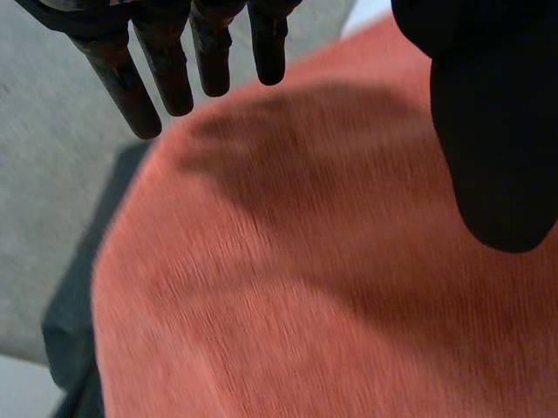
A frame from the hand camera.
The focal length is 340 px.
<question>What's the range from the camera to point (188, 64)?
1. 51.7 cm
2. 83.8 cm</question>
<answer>1</answer>
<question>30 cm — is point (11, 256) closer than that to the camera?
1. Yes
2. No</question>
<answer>2</answer>
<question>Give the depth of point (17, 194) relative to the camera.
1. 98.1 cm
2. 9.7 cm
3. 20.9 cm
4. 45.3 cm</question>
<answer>4</answer>
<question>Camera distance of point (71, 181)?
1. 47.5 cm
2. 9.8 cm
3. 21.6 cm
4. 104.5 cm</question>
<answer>1</answer>
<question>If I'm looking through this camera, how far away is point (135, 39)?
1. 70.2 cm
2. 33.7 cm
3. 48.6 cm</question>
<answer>3</answer>
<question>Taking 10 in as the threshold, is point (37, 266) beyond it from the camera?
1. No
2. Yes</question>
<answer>2</answer>
